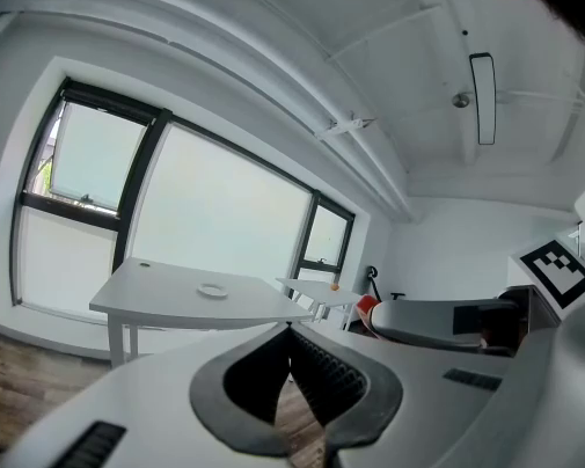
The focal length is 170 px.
Camera-wise, pixel (336, 280) or pixel (299, 245), which is closer? Pixel (299, 245).
Is pixel (263, 190) nearer the camera than pixel (447, 283) is? Yes or no? Yes.
Depth of pixel (320, 267) minus depth of pixel (160, 178) in feet? No need to be exact. 4 feet.
How far does pixel (172, 250) lie from the point of view of this shot in feet? No need to be exact. 4 feet.
